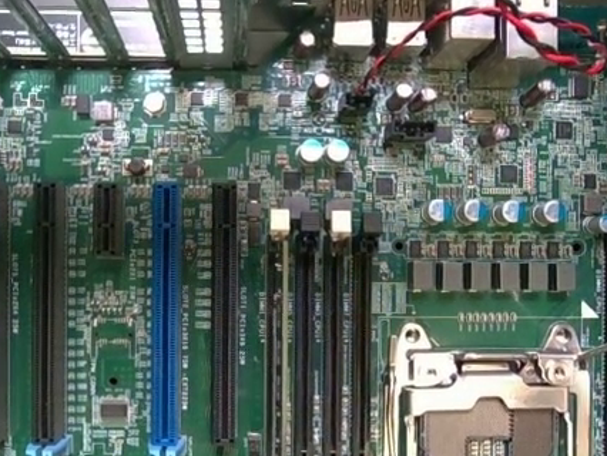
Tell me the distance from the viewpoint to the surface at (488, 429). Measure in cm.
20.5
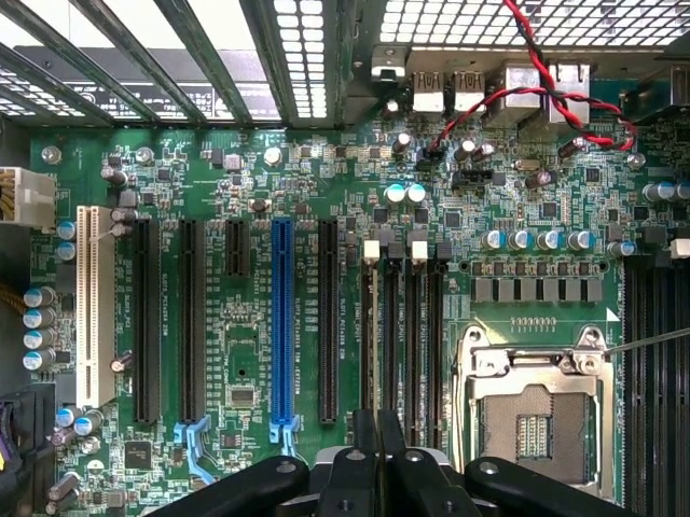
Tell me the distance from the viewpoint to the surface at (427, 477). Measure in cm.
10.0
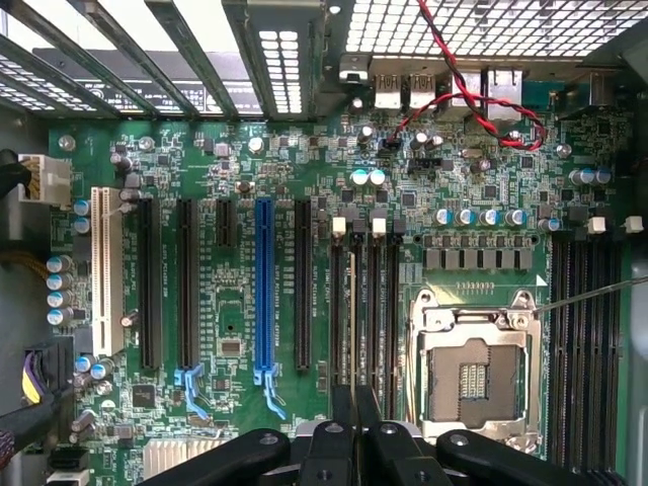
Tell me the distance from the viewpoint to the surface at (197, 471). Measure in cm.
7.9
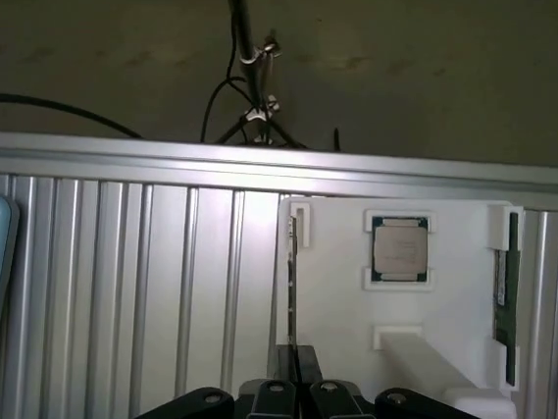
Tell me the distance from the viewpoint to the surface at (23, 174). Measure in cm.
32.8
